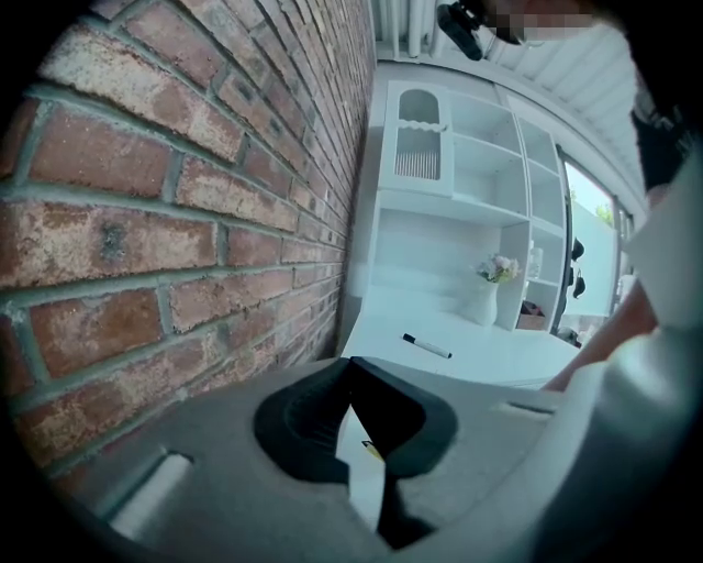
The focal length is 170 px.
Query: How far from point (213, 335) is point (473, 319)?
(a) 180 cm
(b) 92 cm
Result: b
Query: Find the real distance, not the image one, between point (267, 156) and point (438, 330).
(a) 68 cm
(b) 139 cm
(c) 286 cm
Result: a
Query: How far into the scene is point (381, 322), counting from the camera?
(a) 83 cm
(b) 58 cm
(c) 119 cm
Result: b
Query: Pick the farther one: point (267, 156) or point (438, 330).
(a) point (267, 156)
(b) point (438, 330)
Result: b
